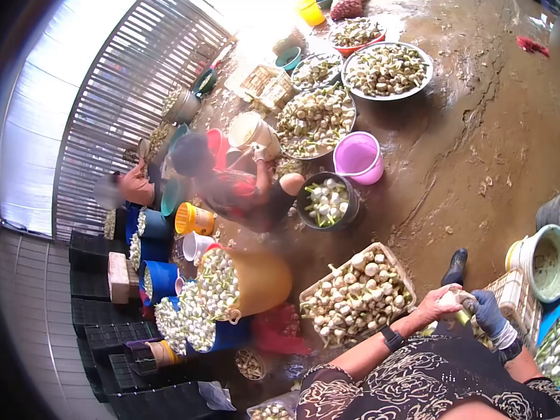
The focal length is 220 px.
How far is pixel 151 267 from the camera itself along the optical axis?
74.53 inches

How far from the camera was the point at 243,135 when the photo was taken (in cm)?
155.4

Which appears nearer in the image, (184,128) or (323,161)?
(323,161)

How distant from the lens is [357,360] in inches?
12.04

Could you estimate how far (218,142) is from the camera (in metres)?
1.86

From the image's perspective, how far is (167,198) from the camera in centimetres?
234.5

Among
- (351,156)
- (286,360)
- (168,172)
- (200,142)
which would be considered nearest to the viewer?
(200,142)

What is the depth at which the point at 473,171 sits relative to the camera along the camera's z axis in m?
0.81

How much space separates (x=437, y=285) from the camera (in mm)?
858

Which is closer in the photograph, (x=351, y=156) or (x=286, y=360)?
(x=351, y=156)

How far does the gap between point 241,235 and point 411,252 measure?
50.50 inches

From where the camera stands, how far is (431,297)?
32.4 centimetres

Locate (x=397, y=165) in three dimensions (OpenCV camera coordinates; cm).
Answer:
(67.2, -26.4, 109.2)

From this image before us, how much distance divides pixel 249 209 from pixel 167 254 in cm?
190.1

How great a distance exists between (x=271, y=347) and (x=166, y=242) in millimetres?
1904

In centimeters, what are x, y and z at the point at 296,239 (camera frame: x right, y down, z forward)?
(10.7, 19.5, 138.6)

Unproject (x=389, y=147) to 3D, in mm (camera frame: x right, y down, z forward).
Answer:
(654, -385, 1139)

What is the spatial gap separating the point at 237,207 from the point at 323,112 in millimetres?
774

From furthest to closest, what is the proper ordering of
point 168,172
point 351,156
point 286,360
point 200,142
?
point 168,172 → point 286,360 → point 351,156 → point 200,142

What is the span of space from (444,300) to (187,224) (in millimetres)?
1779

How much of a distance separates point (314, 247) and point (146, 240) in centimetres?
187.8

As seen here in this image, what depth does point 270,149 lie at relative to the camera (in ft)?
4.92

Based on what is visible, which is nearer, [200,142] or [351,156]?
[200,142]
